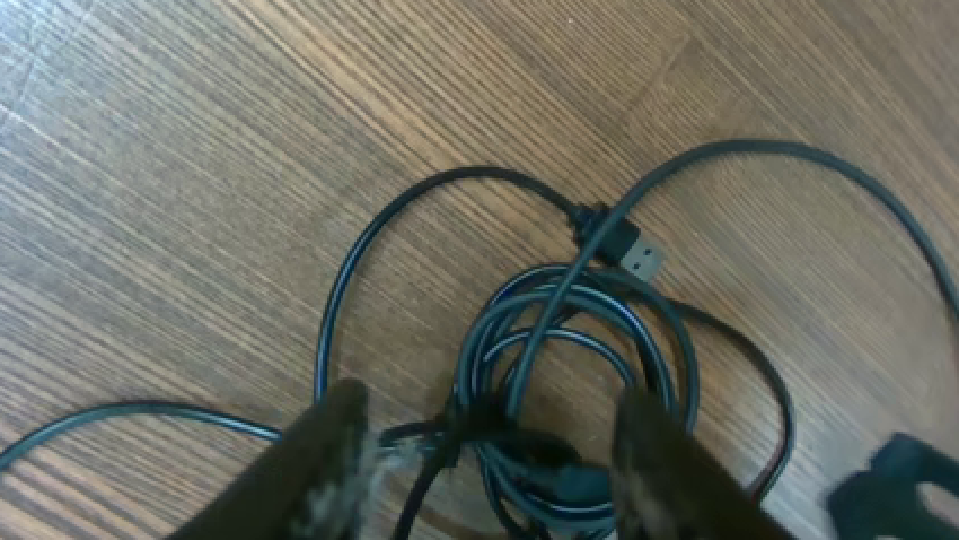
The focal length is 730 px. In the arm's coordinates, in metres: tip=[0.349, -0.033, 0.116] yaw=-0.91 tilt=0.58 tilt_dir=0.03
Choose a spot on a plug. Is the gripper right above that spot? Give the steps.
Plug: pixel (630, 254)
Where the gripper would land: (338, 276)
Offset right in the picture ≈ 0.098 m
Offset up in the picture ≈ 0.004 m
Picture right, in the arm's axes = (cos(yaw), sin(yaw)) = (cos(-0.91), sin(-0.91)) = (0.614, -0.790)
Picture up, in the arm's axes = (-sin(yaw), cos(yaw)) = (0.790, 0.614)
Move = offset right · picture right + offset up · picture up = 0.098 · (0.614, -0.790) + 0.004 · (0.790, 0.614) = (0.063, -0.075) m
New position = tip + move = (0.349, -0.033) + (0.063, -0.075) = (0.412, -0.108) m
Distance to move = √(0.063² + (-0.075)²) = 0.098 m
Lined up (within 0.02 m)? 0.098 ≥ 0.02, so no
